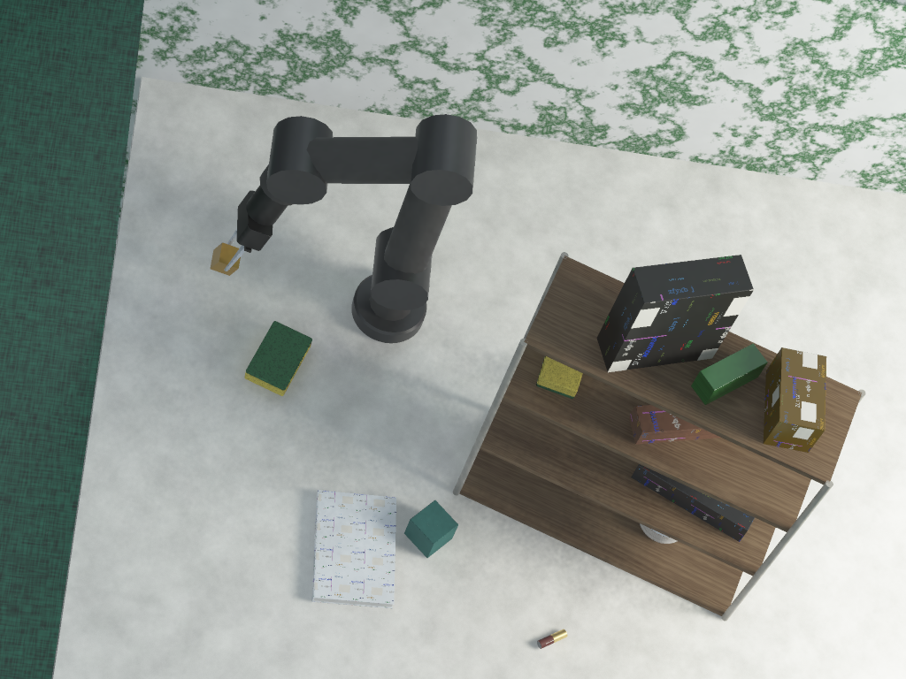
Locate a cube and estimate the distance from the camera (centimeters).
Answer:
[431, 529], 351.4 centimeters

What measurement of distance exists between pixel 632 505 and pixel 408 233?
0.562 metres

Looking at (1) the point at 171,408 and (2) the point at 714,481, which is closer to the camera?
(2) the point at 714,481

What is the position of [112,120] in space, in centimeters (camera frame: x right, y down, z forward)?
(-76.1, -49.0, 487.6)

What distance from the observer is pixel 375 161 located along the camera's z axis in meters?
3.380

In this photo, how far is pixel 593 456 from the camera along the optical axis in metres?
3.501

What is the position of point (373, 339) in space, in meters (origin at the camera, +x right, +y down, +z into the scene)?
(-0.135, -0.001, 3.729)

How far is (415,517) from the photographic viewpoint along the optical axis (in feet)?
11.544

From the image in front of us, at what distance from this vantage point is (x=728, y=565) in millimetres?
3641

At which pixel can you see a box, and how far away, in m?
(794,400), 3.143 m

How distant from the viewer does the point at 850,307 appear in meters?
3.965

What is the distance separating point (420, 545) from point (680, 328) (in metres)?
0.666

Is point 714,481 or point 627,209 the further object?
point 627,209

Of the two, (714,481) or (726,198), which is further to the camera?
(726,198)

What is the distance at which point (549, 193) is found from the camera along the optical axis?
3960mm

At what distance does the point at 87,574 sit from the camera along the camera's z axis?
3.421m

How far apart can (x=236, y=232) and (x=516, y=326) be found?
52.3 cm

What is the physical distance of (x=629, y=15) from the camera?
3.702 m

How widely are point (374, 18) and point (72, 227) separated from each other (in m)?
1.236
